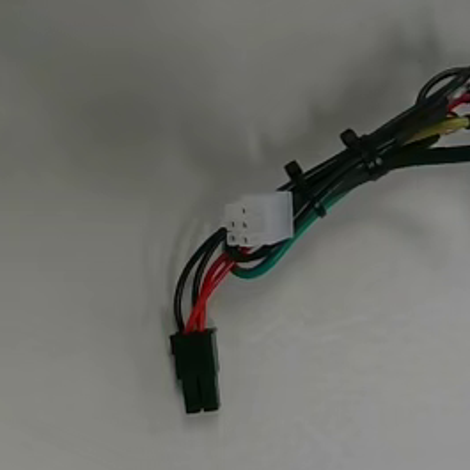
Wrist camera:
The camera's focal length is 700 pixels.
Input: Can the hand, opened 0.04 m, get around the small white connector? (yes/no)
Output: Yes.
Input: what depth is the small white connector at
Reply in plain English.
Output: Maybe 0.200 m.
